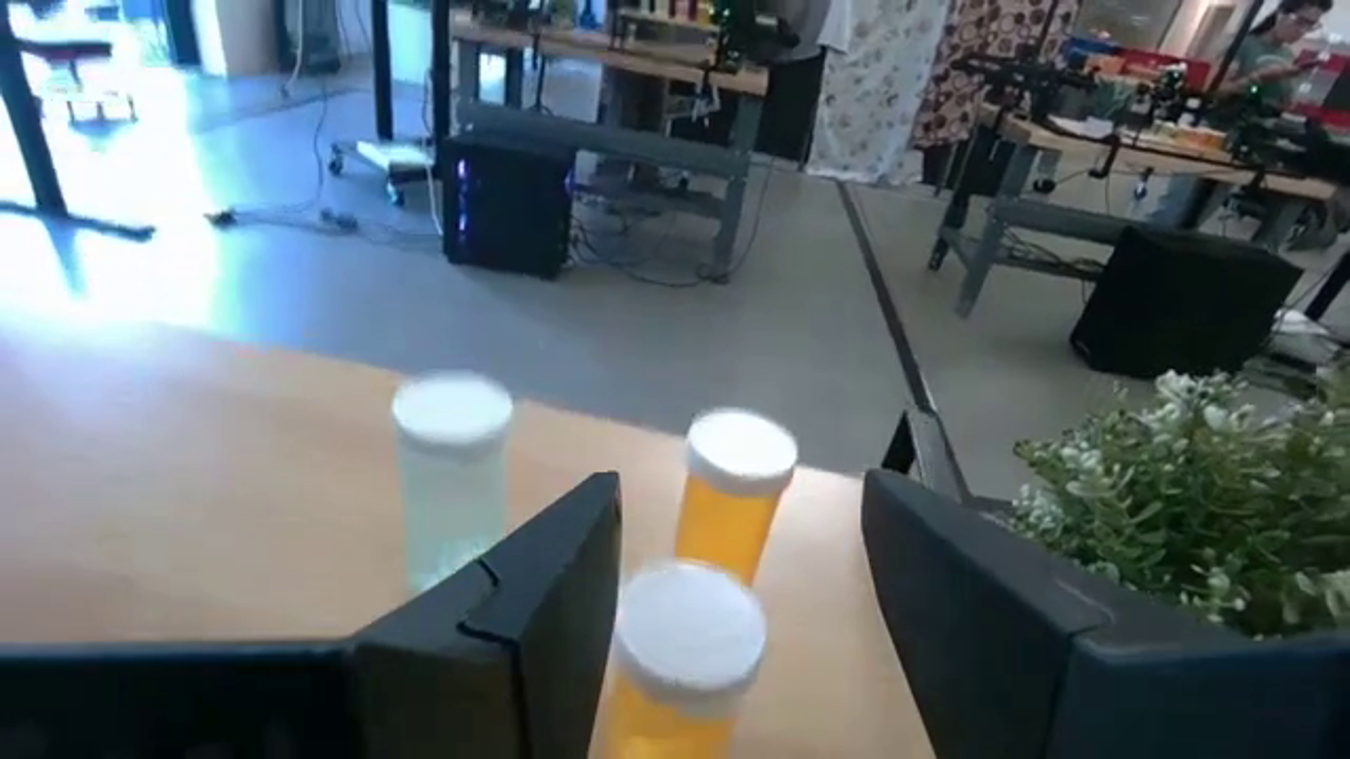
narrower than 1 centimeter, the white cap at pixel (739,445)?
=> No.
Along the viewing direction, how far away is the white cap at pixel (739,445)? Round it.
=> 0.16 meters.
